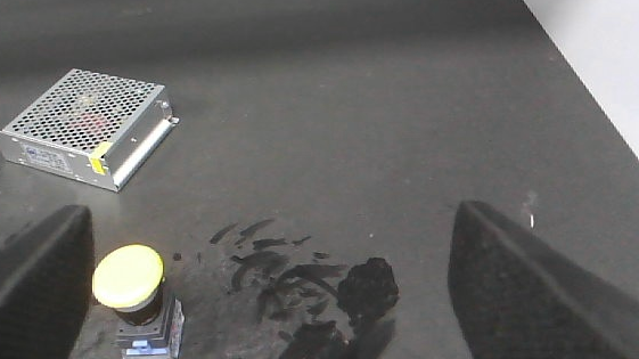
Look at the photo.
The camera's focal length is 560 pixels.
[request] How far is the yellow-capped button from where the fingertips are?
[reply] 21.8 cm
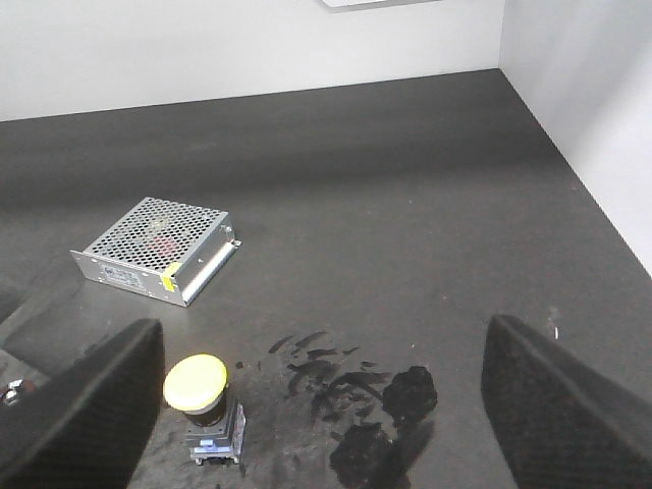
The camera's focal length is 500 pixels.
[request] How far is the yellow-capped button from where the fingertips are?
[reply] 21.8 cm
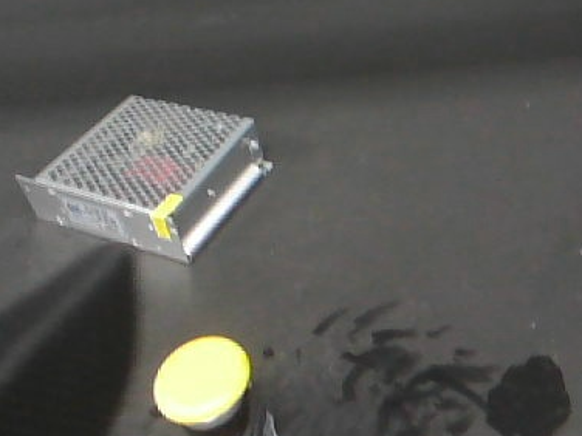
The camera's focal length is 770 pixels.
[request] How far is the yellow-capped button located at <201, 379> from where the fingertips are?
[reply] 22.3 cm
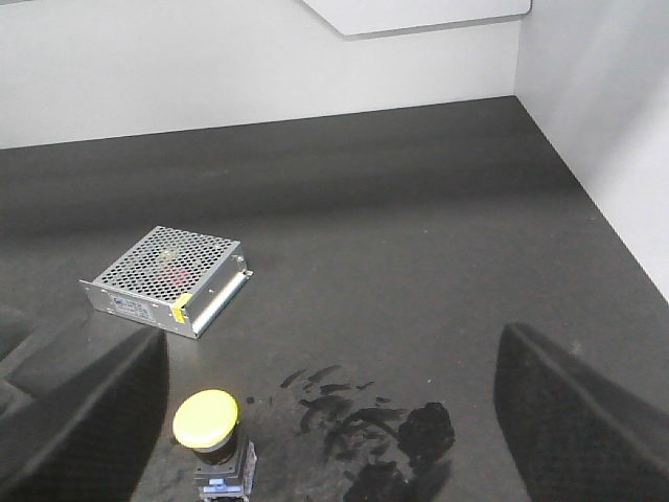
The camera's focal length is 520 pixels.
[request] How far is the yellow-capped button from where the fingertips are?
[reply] 22.2 cm
